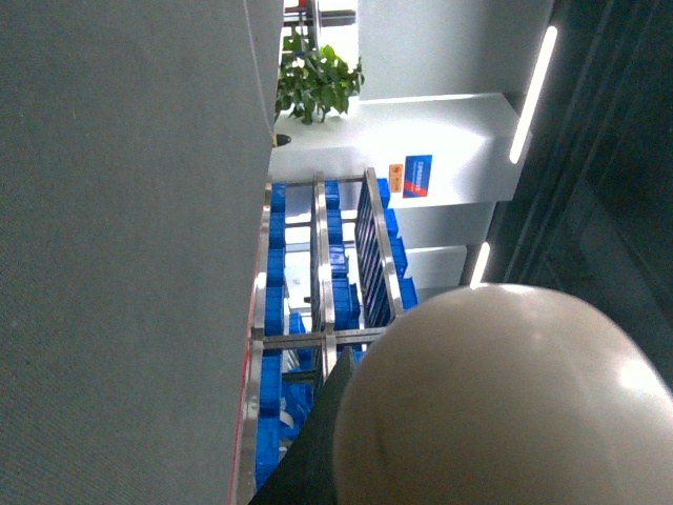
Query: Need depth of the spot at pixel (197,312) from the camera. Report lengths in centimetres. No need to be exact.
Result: 50 cm
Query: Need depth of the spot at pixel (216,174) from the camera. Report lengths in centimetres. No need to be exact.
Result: 63 cm
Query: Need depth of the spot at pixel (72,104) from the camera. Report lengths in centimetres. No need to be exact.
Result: 28 cm
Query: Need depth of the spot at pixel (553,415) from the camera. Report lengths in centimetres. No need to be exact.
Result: 7 cm
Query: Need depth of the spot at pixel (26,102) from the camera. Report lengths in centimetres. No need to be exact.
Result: 24 cm
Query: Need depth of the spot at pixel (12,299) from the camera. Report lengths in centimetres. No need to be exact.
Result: 21 cm
